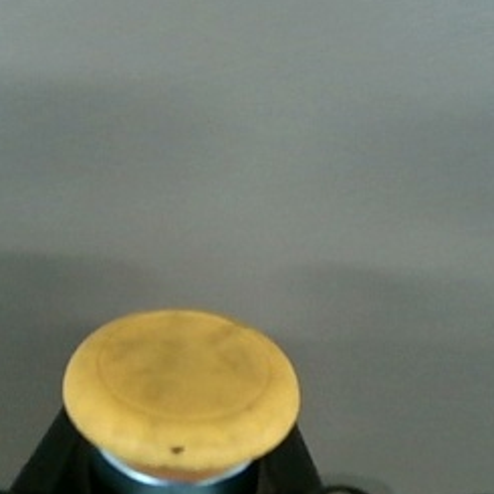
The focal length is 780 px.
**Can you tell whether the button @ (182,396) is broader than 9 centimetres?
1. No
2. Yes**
1

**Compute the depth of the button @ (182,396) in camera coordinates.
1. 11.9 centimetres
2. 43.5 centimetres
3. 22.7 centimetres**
1

